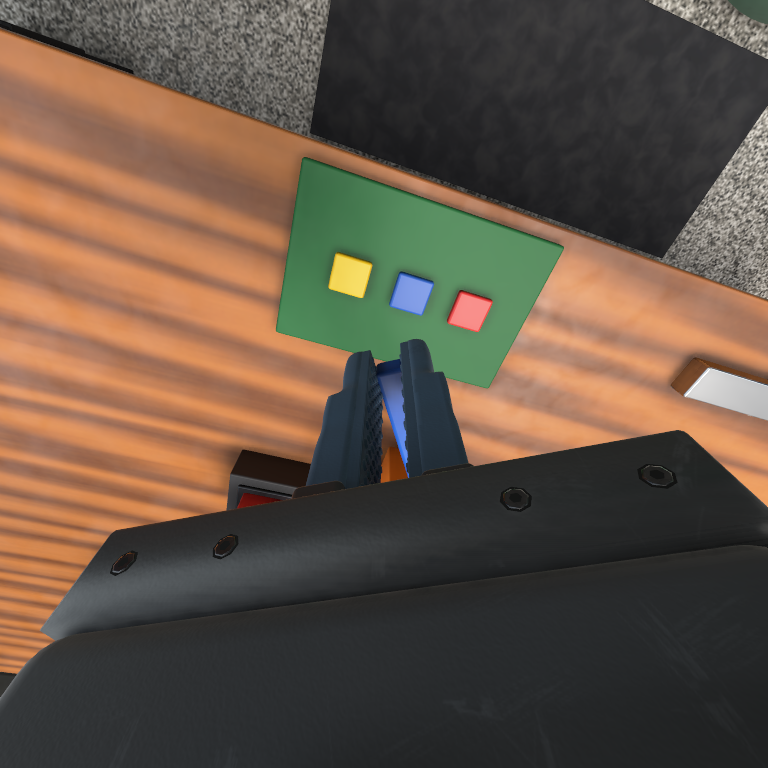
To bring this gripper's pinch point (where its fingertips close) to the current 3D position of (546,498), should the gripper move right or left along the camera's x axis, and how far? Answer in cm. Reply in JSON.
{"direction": "right", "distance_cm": 2.2}

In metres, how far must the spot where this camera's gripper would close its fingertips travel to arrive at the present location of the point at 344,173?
0.14

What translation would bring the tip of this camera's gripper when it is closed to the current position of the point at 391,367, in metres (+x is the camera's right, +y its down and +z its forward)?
(0.000, 0.001, -0.008)

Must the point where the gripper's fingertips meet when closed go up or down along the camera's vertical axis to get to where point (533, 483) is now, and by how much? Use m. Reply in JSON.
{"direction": "down", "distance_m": 0.024}

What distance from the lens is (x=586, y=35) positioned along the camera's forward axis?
2.397ft

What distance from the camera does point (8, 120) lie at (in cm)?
21.5

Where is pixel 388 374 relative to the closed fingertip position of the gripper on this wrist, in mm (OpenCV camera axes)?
(-1, 4, -9)

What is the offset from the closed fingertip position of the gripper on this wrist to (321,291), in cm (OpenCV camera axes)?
(-4.8, -5.9, 10.8)

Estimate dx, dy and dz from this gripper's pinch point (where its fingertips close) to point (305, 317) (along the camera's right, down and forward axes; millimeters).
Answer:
(-62, -42, 119)

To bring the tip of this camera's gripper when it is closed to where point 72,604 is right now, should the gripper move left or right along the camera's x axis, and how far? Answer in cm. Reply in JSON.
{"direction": "left", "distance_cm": 5.6}

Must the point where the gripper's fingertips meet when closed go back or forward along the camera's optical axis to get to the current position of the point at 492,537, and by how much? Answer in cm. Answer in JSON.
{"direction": "back", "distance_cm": 10.0}

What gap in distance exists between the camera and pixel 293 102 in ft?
2.62

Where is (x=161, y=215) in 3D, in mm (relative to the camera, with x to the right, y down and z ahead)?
(-149, -113, 242)

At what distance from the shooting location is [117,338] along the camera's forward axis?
289mm

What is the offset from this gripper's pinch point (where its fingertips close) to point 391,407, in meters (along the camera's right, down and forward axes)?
(0.000, 0.017, 0.000)

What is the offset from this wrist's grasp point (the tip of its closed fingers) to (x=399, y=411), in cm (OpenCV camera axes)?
(0.4, 1.9, 0.1)

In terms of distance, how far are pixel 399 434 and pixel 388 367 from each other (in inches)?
1.32

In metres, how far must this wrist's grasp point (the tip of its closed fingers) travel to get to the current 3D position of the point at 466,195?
0.15
